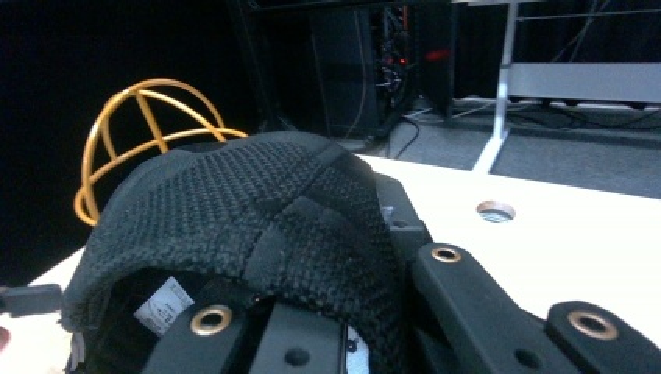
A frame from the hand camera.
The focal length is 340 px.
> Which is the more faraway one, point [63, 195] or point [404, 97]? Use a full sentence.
Depth comparison of point [63, 195] and point [404, 97]: the farther is point [404, 97].
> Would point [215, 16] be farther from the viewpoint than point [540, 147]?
No.
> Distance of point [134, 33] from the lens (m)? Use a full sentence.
The camera's distance to point [134, 33] comes out to 1.10 metres.
